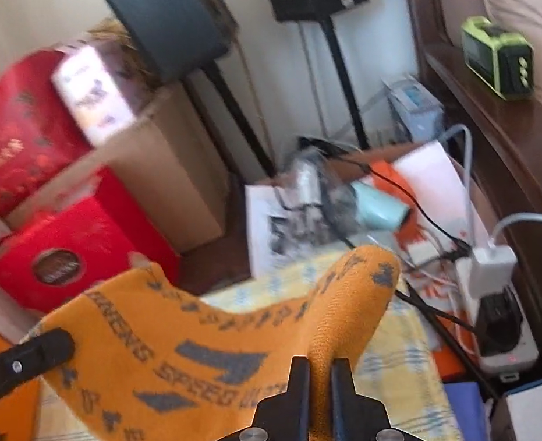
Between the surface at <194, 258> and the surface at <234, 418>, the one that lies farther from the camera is the surface at <194, 258>.
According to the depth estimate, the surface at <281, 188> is 23 inches from the camera.
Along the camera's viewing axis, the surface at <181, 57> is 22 inches out.
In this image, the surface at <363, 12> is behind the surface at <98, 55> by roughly 9 inches.
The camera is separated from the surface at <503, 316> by 12 inches.
